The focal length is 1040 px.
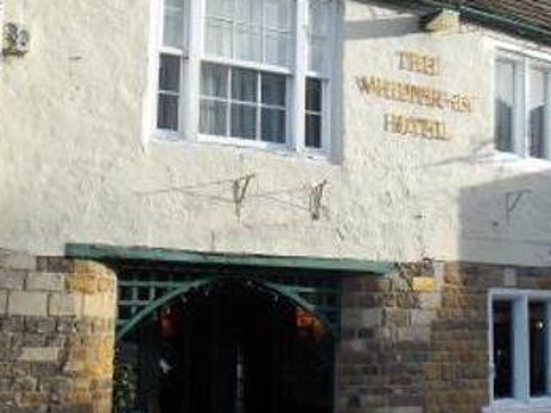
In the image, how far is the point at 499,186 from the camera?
11.2 metres

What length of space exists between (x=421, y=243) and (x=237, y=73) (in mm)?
2597

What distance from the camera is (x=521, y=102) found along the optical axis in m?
11.7

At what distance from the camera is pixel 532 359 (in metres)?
11.6

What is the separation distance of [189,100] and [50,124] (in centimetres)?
136

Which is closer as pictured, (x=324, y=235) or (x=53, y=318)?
(x=53, y=318)

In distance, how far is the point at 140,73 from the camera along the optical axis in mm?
8873

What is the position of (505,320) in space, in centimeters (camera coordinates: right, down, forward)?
(253, 125, 1137)

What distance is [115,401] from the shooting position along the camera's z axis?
9287 mm

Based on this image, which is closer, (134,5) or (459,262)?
(134,5)

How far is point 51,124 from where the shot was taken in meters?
8.35

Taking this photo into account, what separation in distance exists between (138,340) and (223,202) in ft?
5.84

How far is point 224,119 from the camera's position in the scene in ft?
31.2

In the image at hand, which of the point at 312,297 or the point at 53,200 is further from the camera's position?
the point at 312,297

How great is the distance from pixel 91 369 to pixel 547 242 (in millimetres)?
5622

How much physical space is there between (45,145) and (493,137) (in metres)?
5.16

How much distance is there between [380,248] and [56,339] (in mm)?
3406

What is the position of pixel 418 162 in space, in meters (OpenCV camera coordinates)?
(1.46, -0.45, 10.61)

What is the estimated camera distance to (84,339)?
8.37m

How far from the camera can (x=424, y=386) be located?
1030cm

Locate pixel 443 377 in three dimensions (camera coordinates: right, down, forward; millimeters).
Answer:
(1694, 1714, 10482)
